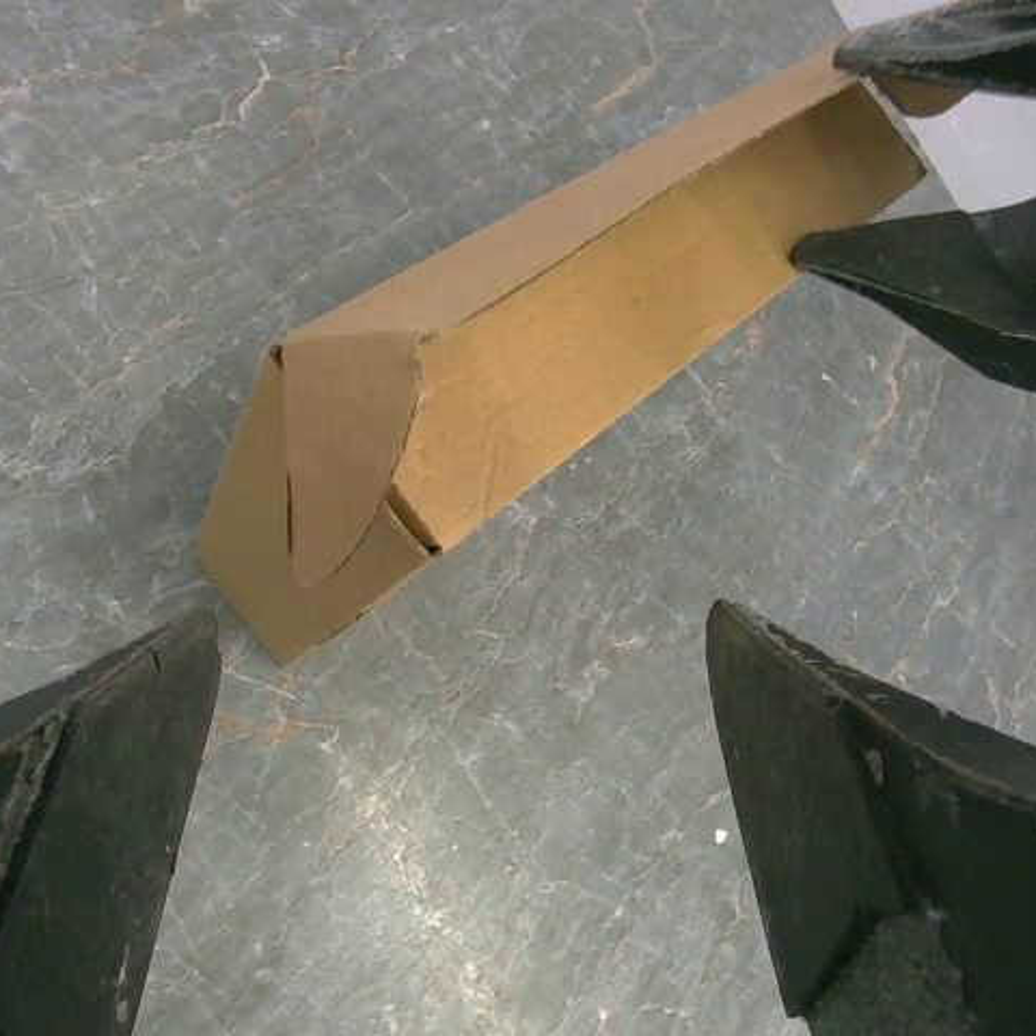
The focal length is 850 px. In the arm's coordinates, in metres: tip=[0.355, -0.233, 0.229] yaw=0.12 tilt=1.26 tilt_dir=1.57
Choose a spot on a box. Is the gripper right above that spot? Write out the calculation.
Box: pixel (404, 415)
Going straight down, the gripper lands at: (274, 750)
Offset right in the picture ≈ -0.010 m, ignoring height (the point only appears right of the landing spot because of the viewpoint)
Offset up in the picture ≈ 0.043 m
Picture right, in the arm's axes = (cos(yaw), sin(yaw)) = (cos(0.12), sin(0.12)) = (0.993, 0.120)
Picture up, in the arm's axes = (-sin(yaw), cos(yaw)) = (-0.120, 0.993)
Move = offset right · picture right + offset up · picture up = -0.010 · (0.993, 0.120) + 0.043 · (-0.120, 0.993) = (-0.015, 0.041) m
New position = tip + move = (0.355, -0.233) + (-0.015, 0.041) = (0.340, -0.192) m
Distance to move = √((-0.015)² + 0.041²) = 0.044 m
Lined up (within 0.02 m)? 0.044 ≥ 0.02, so no
